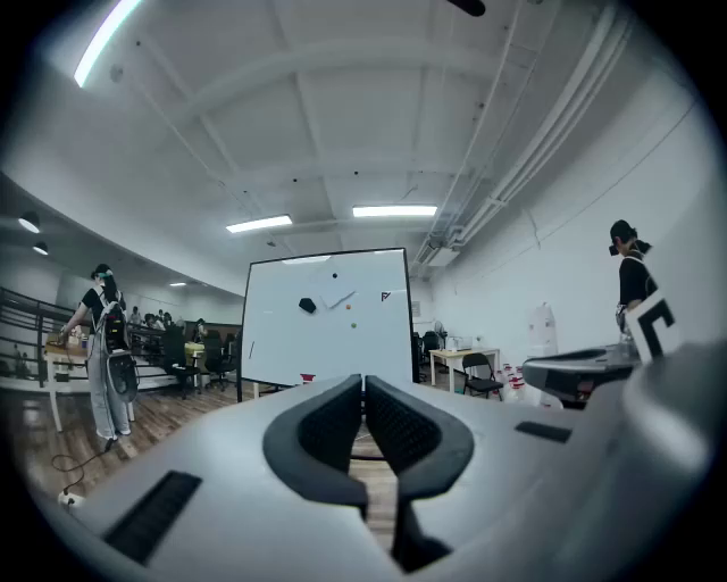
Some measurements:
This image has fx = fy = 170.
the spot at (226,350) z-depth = 11.1 ft
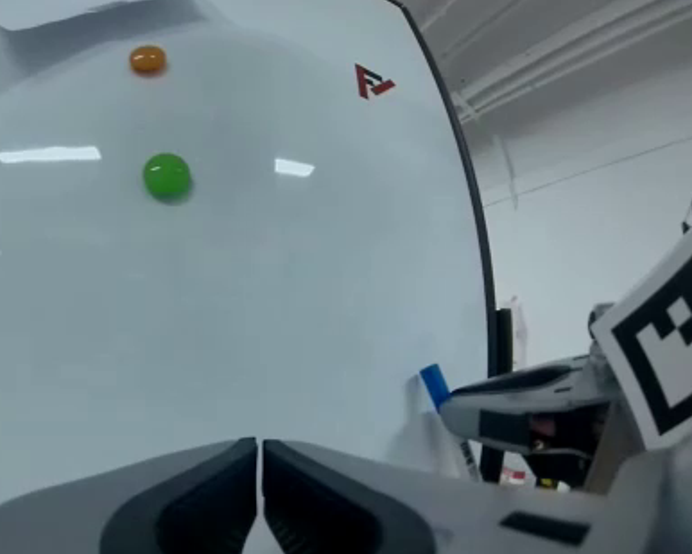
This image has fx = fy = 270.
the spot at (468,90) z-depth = 6.5 ft
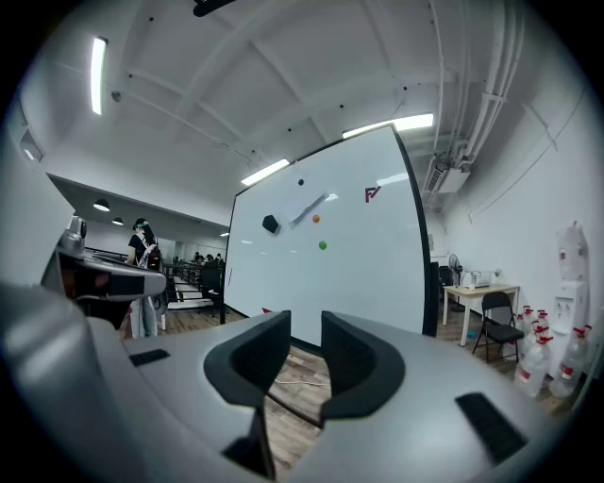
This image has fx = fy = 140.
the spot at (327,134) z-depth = 8.3 ft
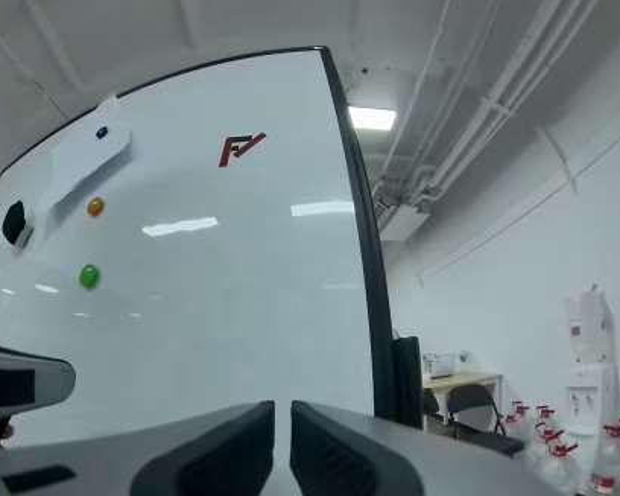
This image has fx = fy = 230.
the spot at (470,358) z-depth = 7.9 ft
